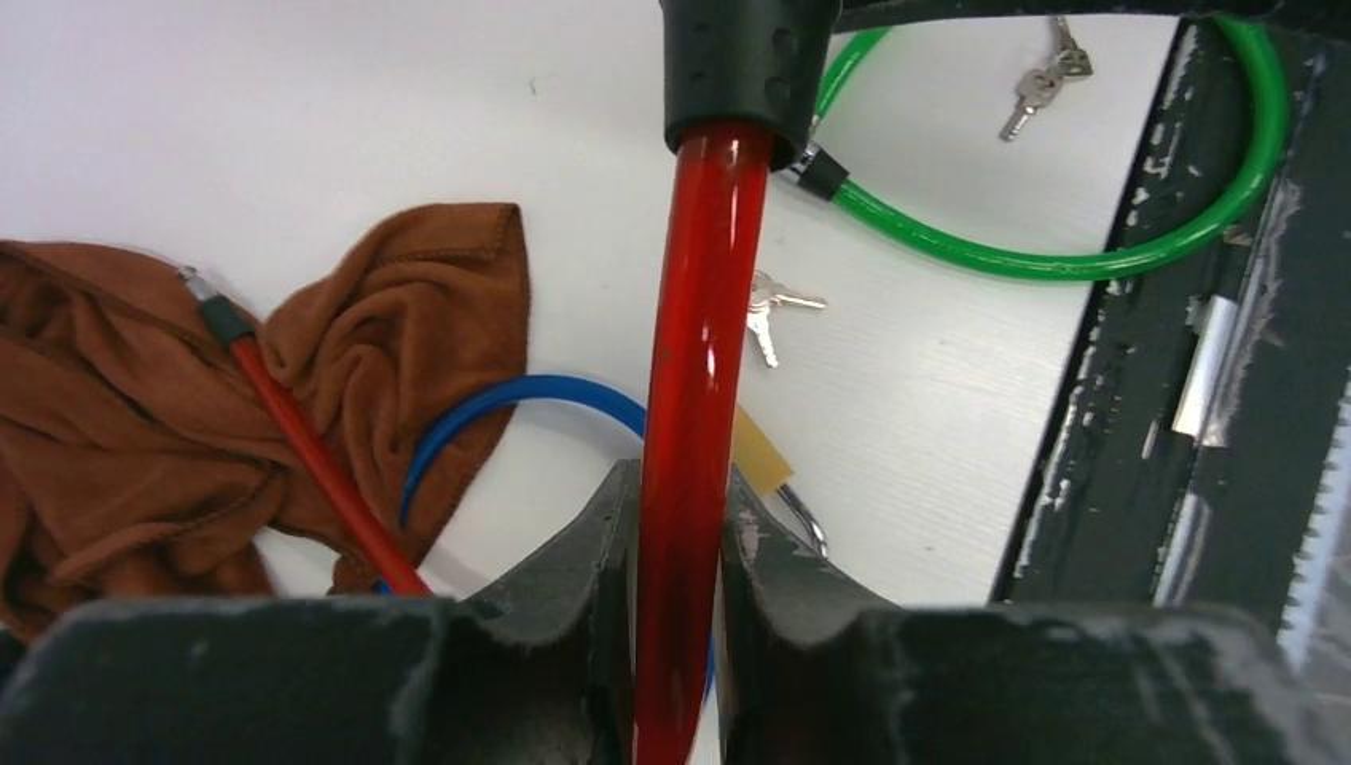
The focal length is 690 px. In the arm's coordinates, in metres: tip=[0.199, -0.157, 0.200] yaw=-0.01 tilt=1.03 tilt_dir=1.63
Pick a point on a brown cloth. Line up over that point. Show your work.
Brown cloth: pixel (152, 469)
Where the gripper would land: (729, 479)
Error right in the image ≈ -0.283 m
Error up in the image ≈ 0.006 m
Image right, in the arm's axes = (cos(yaw), sin(yaw)) = (cos(-0.01), sin(-0.01)) = (1.000, -0.010)
Image up, in the arm's axes = (-sin(yaw), cos(yaw)) = (0.010, 1.000)
Move = error right * image right + error up * image up = -0.283 * (1.000, -0.010) + 0.006 * (0.010, 1.000) = (-0.283, 0.009) m
Target = tip + move = (0.199, -0.157) + (-0.283, 0.009) = (-0.084, -0.148) m
Distance to move = sqrt((-0.283)^2 + 0.009^2) = 0.283 m
Lined up before the move (within 0.02 m)? 0.283 >= 0.02, so no
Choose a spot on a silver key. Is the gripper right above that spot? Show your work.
Silver key: pixel (1039, 86)
Where the gripper would land: (729, 479)
Error right in the image ≈ 0.162 m
Error up in the image ≈ 0.197 m
Image right, in the arm's axes = (cos(yaw), sin(yaw)) = (cos(-0.01), sin(-0.01)) = (1.000, -0.010)
Image up, in the arm's axes = (-sin(yaw), cos(yaw)) = (0.010, 1.000)
Move = error right * image right + error up * image up = 0.162 * (1.000, -0.010) + 0.197 * (0.010, 1.000) = (0.164, 0.195) m
Target = tip + move = (0.199, -0.157) + (0.164, 0.195) = (0.363, 0.038) m
Distance to move = sqrt(0.164^2 + 0.195^2) = 0.255 m
Lined up (within 0.02 m)? 0.255 >= 0.02, so no
